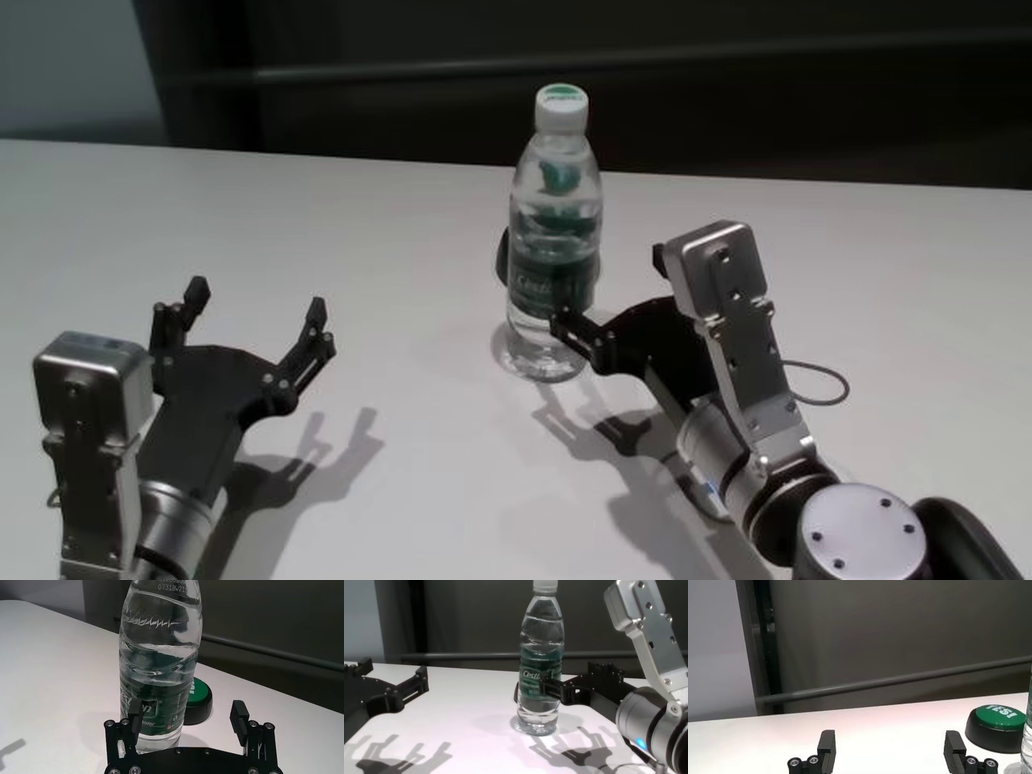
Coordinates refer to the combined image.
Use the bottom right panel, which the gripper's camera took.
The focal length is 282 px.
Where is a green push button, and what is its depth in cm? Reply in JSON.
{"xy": [998, 718], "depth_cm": 36.8}
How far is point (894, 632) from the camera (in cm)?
96.8
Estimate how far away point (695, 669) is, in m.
0.51
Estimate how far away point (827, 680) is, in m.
0.96
